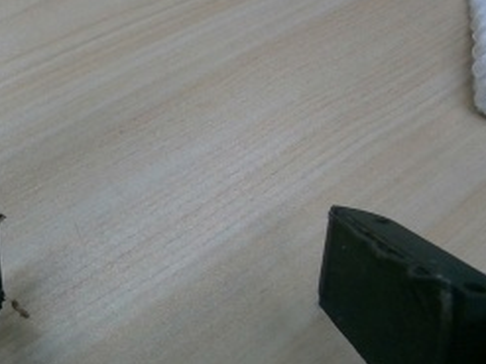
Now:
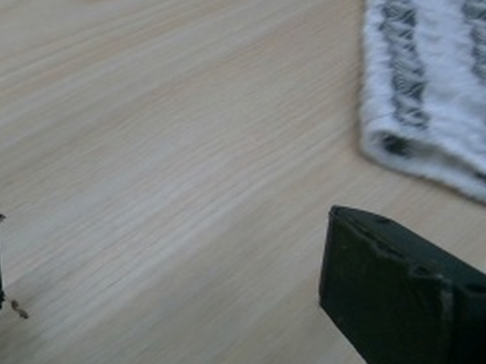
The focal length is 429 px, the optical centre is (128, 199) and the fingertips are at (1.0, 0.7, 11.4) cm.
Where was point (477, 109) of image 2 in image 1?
out of view
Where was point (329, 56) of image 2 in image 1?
[433, 14]
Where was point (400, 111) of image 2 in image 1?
out of view
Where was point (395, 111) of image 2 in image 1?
out of view
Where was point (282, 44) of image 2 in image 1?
[382, 3]
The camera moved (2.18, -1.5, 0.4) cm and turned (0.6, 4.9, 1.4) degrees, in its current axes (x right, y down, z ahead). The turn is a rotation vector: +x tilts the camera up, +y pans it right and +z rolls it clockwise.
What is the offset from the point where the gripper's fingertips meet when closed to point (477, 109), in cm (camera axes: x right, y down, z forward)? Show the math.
In image 1: out of view, so can't triangulate
Depth by eye ≈ 15.0 cm
Right of the camera ≈ 12.4 cm
Down from the camera ≈ -3.2 cm
Offset = (right, down, depth) - fingertips = (12.4, -3.2, 15.0) - (1.0, 0.7, 11.4) = (11.4, -3.9, 3.6) cm
Between the fingers? no
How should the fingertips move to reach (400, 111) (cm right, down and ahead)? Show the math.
In image 1: out of view, so can't triangulate
Depth by eye ≈ 14.4 cm
Right of the camera = (x - centre x) · depth / focal length = (400 - 128) · 14.4 / 429 = 9.1 cm
Down from the camera = (y - centre y) · depth / focal length = (111 - 199) · 14.4 / 429 = -3.0 cm
Offset = (right, down, depth) - fingertips = (9.1, -3.0, 14.4) - (1.0, 0.7, 11.4) = (8.1, -3.7, 3.0) cm
Between the fingers? no
